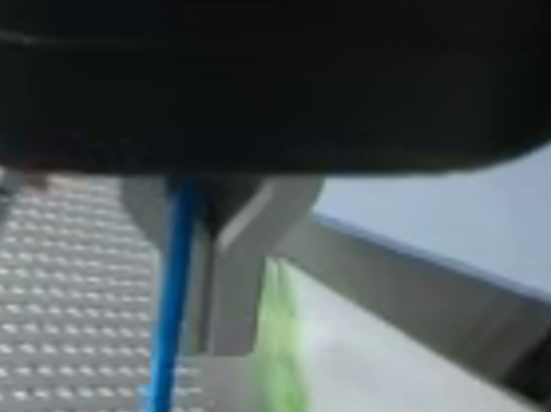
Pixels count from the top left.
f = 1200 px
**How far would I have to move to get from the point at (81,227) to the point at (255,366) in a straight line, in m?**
0.125

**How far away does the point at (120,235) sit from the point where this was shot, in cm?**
70.3

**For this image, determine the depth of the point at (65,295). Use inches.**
23.0

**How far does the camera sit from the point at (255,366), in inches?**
25.8

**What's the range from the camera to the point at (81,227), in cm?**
67.3

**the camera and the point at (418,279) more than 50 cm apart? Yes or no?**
yes

